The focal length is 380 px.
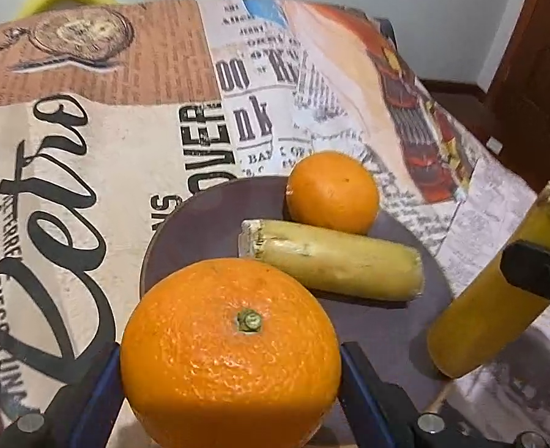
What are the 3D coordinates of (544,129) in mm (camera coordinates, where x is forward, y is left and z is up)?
(1573, -1438, 520)

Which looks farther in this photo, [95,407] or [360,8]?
[360,8]

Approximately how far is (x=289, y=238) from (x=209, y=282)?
4.41 inches

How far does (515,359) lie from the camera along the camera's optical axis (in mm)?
221

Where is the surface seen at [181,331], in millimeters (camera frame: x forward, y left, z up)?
(89, 23, -27)

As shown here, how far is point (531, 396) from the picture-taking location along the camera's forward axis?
202 mm

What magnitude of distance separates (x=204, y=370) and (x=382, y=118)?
338 mm

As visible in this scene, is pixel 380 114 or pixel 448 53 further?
pixel 448 53

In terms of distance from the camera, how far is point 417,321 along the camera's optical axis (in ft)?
0.725

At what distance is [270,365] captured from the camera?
0.087 m

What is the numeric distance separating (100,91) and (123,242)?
18.3 centimetres

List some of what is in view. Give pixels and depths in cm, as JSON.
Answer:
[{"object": "dark plate", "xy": [404, 346], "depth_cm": 20.8}, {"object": "large orange", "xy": [230, 363], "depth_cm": 8.5}]

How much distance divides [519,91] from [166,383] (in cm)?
224.4

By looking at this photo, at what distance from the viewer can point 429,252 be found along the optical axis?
0.254 meters

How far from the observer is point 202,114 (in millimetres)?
337

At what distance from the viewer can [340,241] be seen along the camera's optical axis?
0.702 feet

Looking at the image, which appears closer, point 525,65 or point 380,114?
point 380,114

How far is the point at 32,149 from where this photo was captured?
0.254 metres
